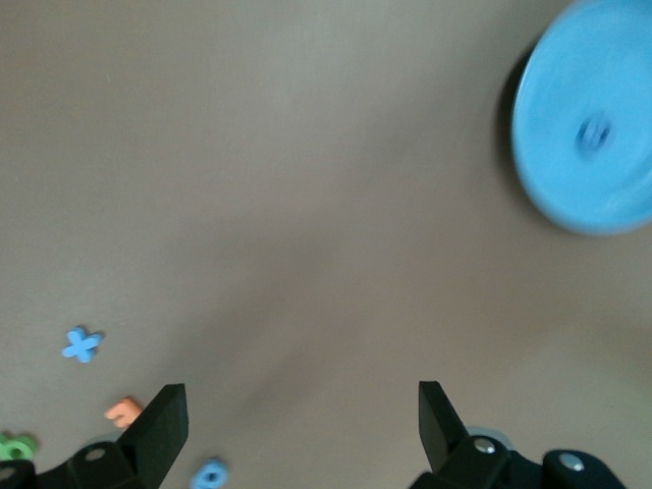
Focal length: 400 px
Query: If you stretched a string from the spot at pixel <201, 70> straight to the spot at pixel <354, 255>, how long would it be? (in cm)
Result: 19.6
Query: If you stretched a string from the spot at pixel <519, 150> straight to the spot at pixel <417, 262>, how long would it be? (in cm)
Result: 12.8
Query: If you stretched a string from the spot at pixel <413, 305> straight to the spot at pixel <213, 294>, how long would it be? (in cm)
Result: 18.2
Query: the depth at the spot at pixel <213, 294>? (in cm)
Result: 34.4
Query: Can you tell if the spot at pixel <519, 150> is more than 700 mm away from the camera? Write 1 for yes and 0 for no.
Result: 0
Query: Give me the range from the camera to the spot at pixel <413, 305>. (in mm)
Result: 371
